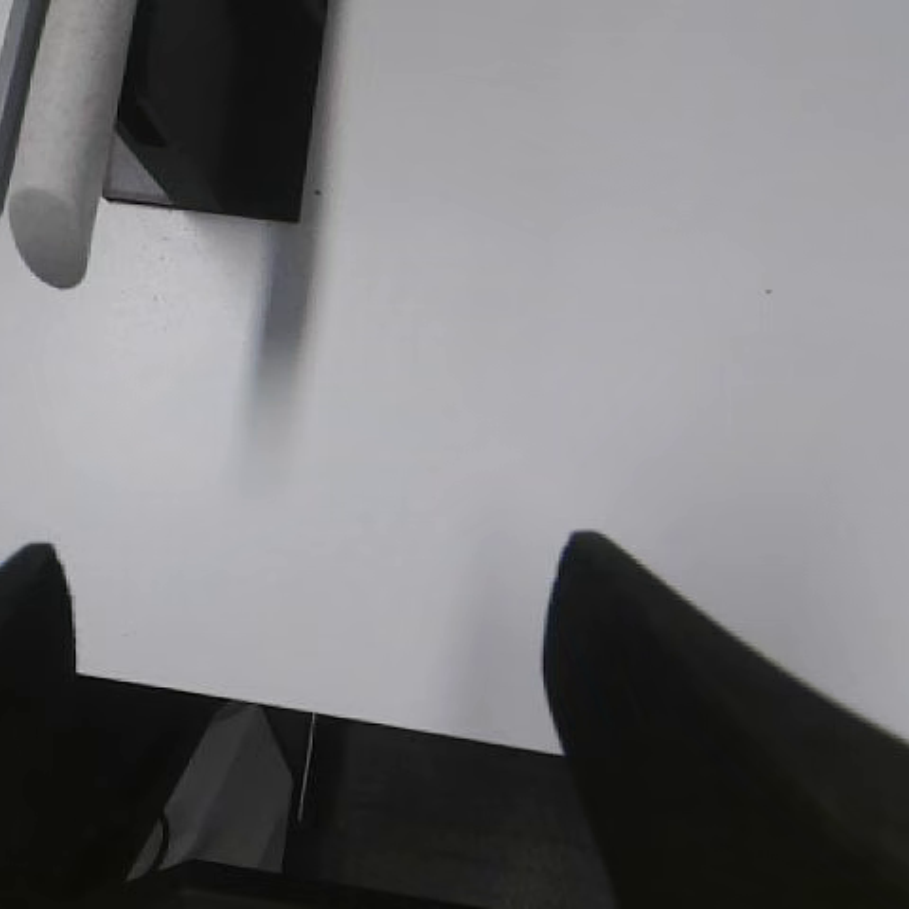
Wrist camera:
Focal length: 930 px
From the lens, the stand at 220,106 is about 33.5 centimetres away.
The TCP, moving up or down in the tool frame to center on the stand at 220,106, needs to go 3.7 centimetres up.
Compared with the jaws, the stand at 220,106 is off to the left.
